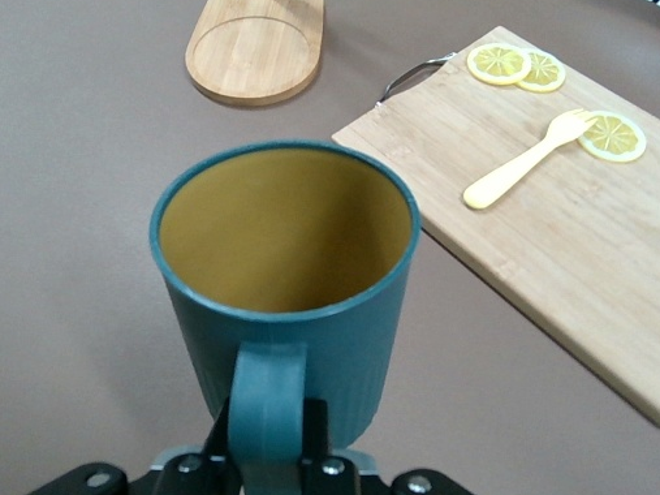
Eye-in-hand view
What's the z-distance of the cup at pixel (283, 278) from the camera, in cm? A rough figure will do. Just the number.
22
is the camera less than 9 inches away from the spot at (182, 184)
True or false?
True.
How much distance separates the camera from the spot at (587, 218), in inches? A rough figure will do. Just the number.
16
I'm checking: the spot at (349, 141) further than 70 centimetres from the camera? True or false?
False.
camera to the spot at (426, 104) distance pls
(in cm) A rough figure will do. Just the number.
47
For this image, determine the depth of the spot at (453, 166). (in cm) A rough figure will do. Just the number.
43
